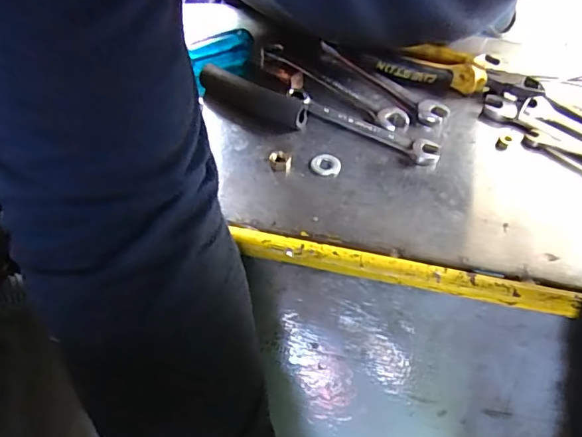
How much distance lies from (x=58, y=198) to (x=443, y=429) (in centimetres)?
28.2

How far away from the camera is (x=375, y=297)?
0.317m

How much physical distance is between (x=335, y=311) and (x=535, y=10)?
461mm

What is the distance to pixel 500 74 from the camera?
408mm

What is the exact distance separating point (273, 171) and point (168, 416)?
0.591 feet

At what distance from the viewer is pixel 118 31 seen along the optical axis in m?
0.183

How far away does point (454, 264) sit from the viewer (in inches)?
11.90

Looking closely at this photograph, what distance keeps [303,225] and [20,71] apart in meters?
0.182

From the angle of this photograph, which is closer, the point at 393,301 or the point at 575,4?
the point at 393,301

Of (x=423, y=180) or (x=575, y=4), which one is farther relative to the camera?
(x=575, y=4)

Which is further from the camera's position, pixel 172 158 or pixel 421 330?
pixel 421 330

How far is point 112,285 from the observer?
0.719 ft

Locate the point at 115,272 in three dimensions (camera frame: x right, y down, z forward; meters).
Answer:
(-0.079, 0.025, 0.219)

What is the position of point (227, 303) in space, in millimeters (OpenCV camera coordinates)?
(-34, 46, 260)

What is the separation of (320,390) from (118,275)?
0.569ft

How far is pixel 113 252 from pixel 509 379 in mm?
266

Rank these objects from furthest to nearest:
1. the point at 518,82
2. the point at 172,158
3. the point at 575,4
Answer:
the point at 575,4
the point at 518,82
the point at 172,158

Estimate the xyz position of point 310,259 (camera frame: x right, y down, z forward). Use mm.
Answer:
(12, 26, 296)

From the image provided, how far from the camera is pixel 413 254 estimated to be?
307mm

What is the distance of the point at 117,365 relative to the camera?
22.3 centimetres

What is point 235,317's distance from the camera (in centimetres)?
26.3

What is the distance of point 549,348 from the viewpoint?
12.08 inches

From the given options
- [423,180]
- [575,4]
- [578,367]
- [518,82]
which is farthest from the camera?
[575,4]
